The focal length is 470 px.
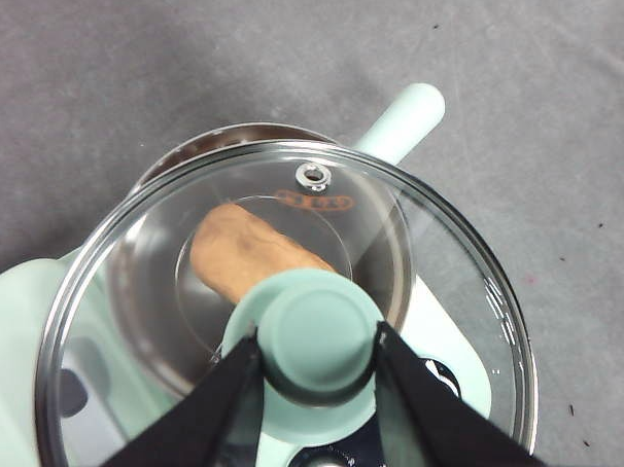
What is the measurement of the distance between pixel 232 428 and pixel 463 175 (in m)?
0.382

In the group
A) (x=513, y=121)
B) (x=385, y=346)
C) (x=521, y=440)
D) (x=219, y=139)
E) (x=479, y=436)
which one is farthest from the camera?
(x=513, y=121)

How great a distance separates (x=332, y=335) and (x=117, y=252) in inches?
3.47

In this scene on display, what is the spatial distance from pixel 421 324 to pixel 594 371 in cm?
17.6

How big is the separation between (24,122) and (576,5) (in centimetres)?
54.4

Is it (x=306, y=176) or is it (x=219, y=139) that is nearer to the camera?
(x=306, y=176)

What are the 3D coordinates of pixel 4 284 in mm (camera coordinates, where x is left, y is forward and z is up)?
(180, 278, -30)

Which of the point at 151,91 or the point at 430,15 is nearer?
the point at 151,91

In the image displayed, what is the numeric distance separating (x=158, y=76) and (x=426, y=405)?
1.337 feet

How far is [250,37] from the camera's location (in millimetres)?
437

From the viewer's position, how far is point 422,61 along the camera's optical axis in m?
0.448

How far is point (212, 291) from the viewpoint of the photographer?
17.7 cm

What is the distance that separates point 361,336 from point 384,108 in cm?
35.6

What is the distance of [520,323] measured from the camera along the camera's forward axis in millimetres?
164

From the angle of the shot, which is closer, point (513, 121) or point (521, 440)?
point (521, 440)

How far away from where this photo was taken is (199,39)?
1.415ft

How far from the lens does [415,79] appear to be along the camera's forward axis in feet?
1.451

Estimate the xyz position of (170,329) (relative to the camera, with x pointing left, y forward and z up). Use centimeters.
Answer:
(5.3, 17.5, -3.6)

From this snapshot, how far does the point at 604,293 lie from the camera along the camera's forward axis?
1.325 feet

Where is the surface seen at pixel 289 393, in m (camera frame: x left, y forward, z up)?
(0.005, 0.105, -0.036)

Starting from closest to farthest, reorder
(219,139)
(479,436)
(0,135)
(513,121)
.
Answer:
(479,436)
(219,139)
(0,135)
(513,121)

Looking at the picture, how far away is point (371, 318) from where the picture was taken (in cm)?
11.3

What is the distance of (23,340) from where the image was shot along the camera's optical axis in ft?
0.886
